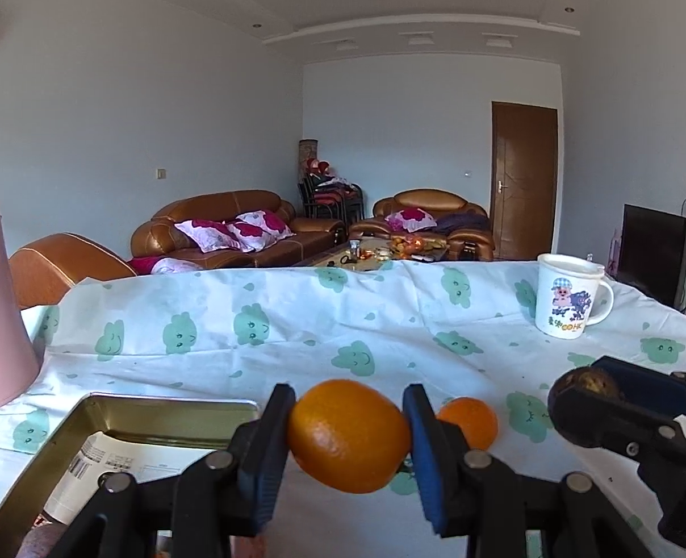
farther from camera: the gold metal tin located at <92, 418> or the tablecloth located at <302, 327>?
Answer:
the tablecloth
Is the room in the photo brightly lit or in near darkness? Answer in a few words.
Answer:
brightly lit
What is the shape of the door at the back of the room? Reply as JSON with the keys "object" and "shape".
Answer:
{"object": "door", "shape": "rectangular"}
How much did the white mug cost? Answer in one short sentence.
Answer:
The photo doesn't show what the mug cost, so I can't tell.
